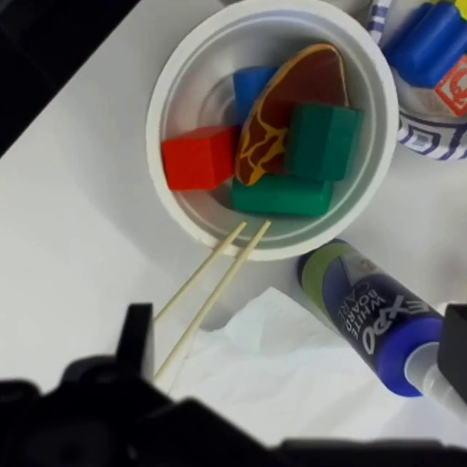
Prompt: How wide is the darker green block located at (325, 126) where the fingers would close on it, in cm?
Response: 3.9

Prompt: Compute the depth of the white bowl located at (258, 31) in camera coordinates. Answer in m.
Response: 0.330

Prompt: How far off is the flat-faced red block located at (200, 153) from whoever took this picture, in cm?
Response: 30.5

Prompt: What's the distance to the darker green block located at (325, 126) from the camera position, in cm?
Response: 29.2

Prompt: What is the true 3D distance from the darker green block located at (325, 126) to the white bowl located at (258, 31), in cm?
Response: 8.5

